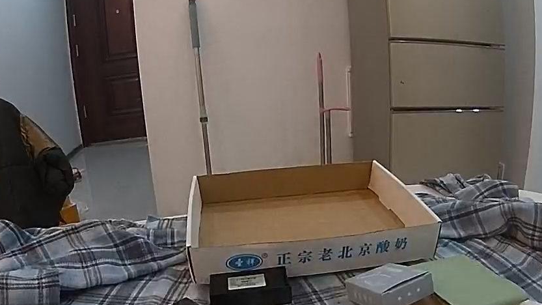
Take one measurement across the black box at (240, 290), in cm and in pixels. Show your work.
Real size ≈ 6.6 cm
Endpoints: (209, 294), (290, 285)
Size in the image = √((290 - 209)² + (294 - 285)²) = 81 px
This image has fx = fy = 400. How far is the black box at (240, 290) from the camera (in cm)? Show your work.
Depth = focal length × real size / size in the image = 400 × 6.6 / 81 = 32.6 cm
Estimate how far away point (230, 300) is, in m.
0.32
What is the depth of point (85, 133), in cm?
428.8
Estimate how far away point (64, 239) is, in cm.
39.7
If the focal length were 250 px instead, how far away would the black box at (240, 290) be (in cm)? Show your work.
Depth = focal length × real size / size in the image = 250 × 6.6 / 81 = 20.4 cm
